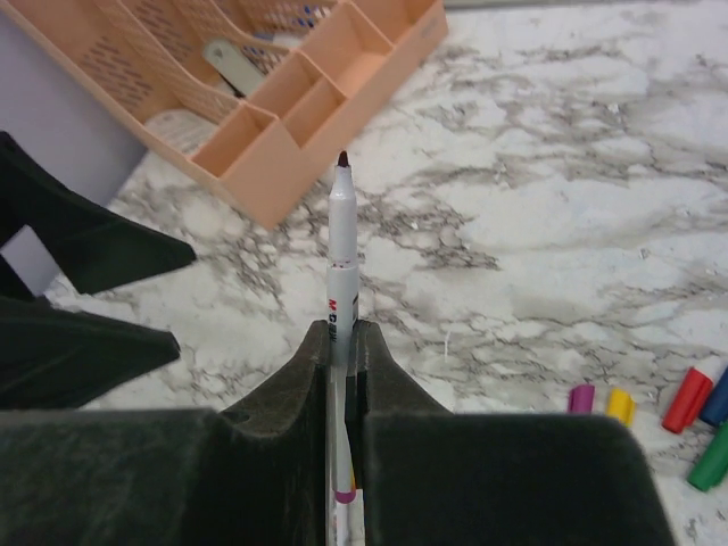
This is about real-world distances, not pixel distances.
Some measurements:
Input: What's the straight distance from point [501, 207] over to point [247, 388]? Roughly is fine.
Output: 0.27 meters
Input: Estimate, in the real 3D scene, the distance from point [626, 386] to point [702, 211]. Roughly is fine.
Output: 0.15 meters
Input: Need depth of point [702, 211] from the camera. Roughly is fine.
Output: 0.32 meters
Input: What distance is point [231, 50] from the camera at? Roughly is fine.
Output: 0.56 meters
